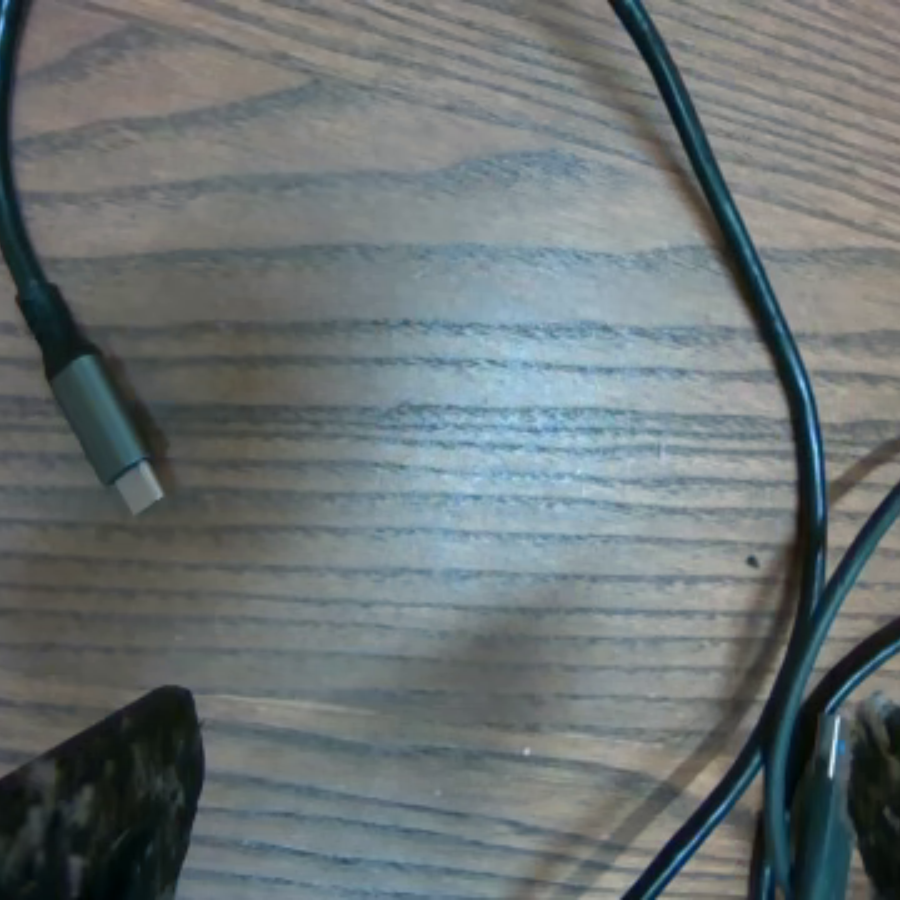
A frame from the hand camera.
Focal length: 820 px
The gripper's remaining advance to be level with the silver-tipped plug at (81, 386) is 2 inches.
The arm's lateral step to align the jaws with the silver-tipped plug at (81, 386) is 3 inches to the left.
